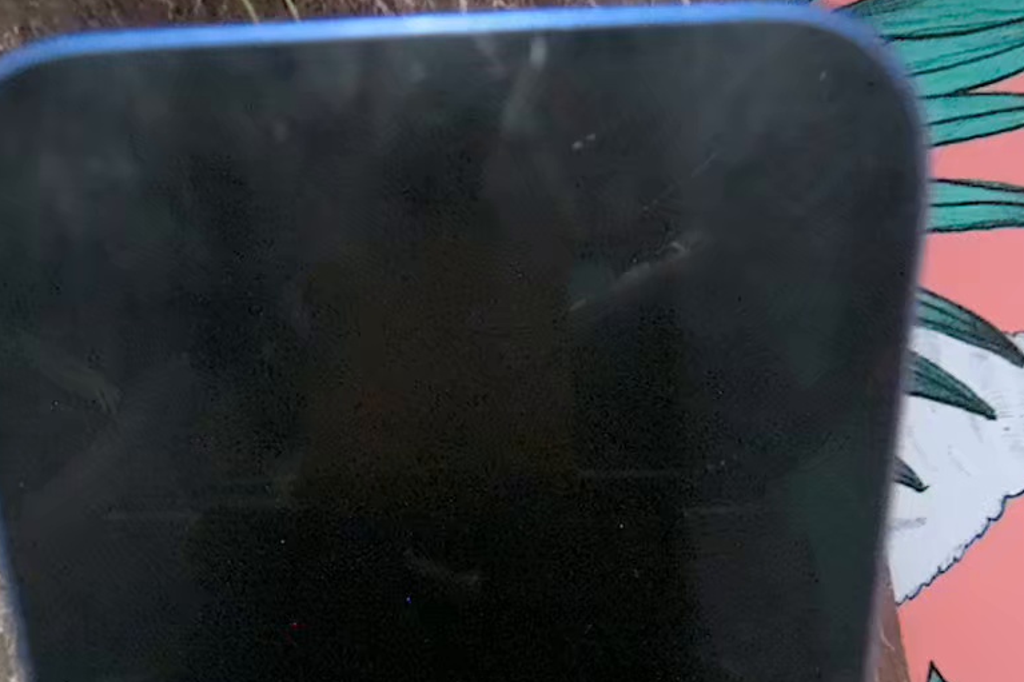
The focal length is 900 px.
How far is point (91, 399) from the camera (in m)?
0.067
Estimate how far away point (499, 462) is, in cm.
6.8
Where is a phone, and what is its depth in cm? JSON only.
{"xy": [427, 318], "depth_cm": 6.4}
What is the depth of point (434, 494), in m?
0.069
